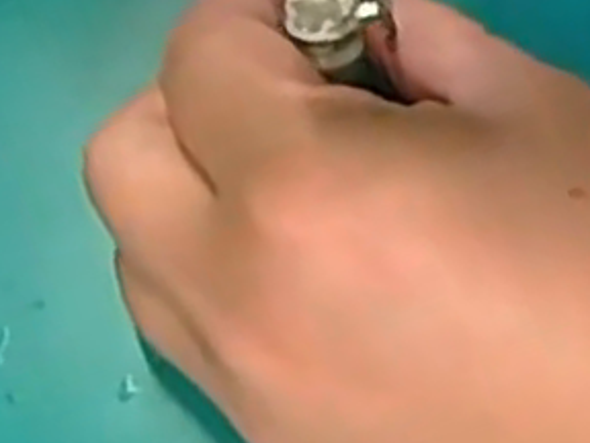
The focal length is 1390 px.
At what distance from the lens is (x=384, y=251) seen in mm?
195

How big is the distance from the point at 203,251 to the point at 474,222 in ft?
0.14

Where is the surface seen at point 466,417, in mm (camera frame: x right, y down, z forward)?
(25, 28, 200)

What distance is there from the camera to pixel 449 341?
0.644 feet

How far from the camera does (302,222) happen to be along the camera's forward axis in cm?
19.7

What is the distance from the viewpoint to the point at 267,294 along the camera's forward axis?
0.20m

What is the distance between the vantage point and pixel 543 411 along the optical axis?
0.643ft

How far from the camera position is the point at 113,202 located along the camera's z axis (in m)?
0.23

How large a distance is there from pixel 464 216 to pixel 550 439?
0.112 feet

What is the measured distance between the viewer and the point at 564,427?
0.20m

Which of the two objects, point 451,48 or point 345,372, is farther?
point 451,48

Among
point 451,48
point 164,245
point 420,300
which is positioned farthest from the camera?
point 451,48

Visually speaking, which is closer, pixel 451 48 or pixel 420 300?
pixel 420 300

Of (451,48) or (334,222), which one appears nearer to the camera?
(334,222)

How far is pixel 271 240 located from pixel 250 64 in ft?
0.11

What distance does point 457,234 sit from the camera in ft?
0.64

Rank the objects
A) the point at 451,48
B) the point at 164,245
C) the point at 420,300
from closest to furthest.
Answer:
the point at 420,300 < the point at 164,245 < the point at 451,48

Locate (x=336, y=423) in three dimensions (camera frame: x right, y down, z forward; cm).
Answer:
(0.6, 3.0, 20.9)

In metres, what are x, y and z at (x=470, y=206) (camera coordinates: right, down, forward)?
(0.025, -0.002, 0.197)

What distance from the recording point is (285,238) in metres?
0.20

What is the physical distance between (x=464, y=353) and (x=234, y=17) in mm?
70

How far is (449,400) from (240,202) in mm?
41
